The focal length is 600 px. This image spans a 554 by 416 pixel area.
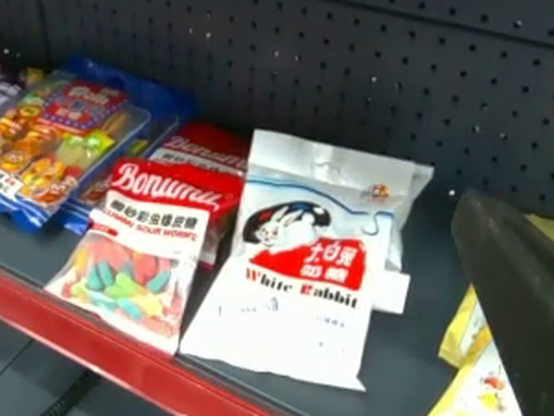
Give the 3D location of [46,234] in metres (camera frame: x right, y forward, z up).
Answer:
(-0.213, 0.536, -0.025)

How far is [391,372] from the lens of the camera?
472mm

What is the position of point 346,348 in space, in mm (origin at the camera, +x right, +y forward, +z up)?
(51, 461, -105)

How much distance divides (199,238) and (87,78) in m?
0.295

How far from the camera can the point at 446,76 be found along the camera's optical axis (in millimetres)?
566

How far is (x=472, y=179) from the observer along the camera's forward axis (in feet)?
2.034

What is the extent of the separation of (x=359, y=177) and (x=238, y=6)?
20.7 cm

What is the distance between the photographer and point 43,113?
0.622 m

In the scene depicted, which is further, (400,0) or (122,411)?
(122,411)

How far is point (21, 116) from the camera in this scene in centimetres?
61.6

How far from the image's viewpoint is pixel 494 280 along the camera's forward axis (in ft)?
0.383

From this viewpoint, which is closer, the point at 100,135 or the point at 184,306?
the point at 184,306

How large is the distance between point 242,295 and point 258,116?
0.259 metres

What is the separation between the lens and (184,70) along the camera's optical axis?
0.675 meters

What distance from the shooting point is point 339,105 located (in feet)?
2.058

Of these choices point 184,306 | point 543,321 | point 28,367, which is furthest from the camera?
point 28,367

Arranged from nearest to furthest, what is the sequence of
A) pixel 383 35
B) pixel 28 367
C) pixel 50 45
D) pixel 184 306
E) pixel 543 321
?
pixel 543 321 < pixel 184 306 < pixel 383 35 < pixel 50 45 < pixel 28 367

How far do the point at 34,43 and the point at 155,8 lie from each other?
21.2 cm

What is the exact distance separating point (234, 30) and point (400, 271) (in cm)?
28.6

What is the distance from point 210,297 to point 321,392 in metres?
0.110

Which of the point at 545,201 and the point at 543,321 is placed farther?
the point at 545,201

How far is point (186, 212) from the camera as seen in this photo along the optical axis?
514 mm

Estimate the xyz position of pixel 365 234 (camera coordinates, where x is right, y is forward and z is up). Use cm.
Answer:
(6.9, 50.6, -2.2)
